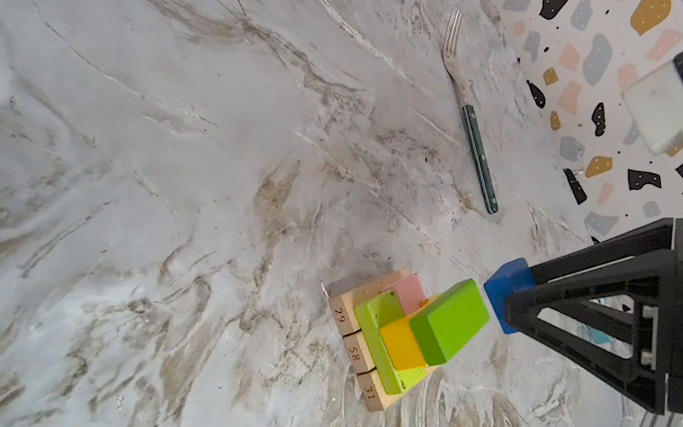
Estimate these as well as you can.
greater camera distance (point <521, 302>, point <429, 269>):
Point <429, 269>.
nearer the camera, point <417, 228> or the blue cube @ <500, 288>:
The blue cube @ <500, 288>.
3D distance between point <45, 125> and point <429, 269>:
11.3 inches.
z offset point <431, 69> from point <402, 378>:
8.3 inches.
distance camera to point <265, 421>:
10.6 inches.
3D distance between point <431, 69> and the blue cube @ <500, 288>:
12.7 inches.
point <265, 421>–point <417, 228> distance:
8.3 inches.
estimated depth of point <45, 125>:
9.9 inches.
